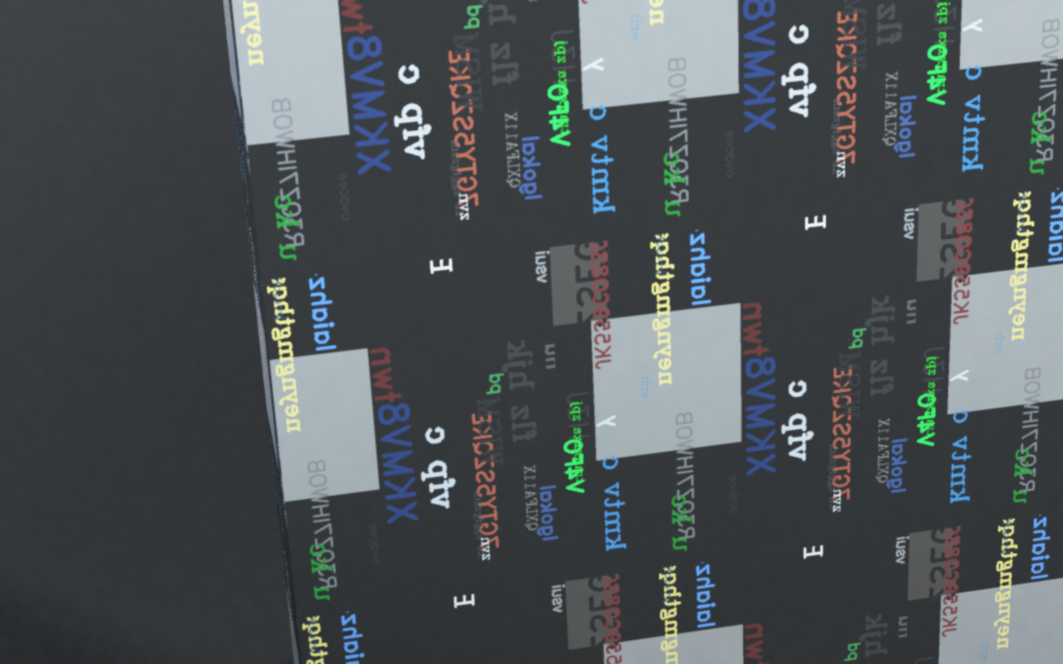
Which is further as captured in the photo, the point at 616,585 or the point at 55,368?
the point at 55,368

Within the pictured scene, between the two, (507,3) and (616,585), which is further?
(616,585)

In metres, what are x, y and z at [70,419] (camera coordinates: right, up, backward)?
(-0.141, -0.027, -0.671)

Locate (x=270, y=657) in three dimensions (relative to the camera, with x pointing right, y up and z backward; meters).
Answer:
(-0.089, -0.111, -0.748)

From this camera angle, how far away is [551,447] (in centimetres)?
49.3

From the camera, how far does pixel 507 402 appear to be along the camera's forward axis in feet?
1.60

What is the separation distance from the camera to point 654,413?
0.49 m

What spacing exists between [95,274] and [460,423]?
21.3 centimetres

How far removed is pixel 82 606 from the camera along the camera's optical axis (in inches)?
27.35

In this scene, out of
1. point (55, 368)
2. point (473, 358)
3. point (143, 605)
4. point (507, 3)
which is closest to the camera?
point (507, 3)

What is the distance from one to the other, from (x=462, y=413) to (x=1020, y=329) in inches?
5.13

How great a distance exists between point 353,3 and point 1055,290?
6.92 inches

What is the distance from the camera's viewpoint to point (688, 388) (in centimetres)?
49.4

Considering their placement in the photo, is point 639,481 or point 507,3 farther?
point 639,481

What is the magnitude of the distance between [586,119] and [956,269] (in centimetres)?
9.5

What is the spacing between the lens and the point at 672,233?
478mm

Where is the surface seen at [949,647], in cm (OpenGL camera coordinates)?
(10.2, -7.7, -53.6)

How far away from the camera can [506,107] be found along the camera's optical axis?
18.07 inches

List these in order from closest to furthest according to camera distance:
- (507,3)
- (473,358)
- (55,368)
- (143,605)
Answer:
1. (507,3)
2. (473,358)
3. (55,368)
4. (143,605)

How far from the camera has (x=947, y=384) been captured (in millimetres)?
506

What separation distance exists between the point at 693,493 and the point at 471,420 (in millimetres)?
57

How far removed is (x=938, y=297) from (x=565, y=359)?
0.09m

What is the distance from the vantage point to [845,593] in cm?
52.4
